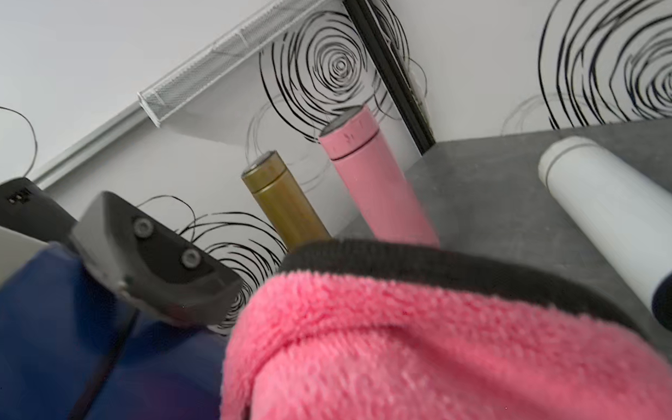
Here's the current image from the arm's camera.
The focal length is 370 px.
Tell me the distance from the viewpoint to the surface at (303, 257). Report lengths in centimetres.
7.2 cm
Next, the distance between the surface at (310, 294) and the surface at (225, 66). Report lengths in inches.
25.8 in
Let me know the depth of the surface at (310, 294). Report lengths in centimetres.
6.6 cm
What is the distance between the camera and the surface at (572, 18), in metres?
0.549 m
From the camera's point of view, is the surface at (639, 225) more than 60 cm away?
No
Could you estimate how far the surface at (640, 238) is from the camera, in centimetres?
30.1 cm
